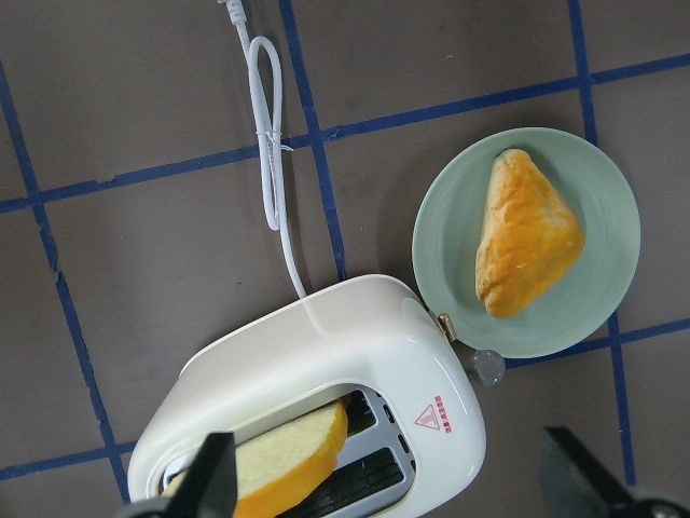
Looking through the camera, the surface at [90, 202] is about 43.0 centimeters away.
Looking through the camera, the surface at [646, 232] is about 45.7 centimeters away.
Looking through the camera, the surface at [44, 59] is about 40.8 centimeters away.
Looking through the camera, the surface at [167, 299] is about 44.8 centimeters away.
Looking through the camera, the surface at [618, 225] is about 43.9 centimeters away.
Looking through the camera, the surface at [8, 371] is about 45.4 centimeters away.
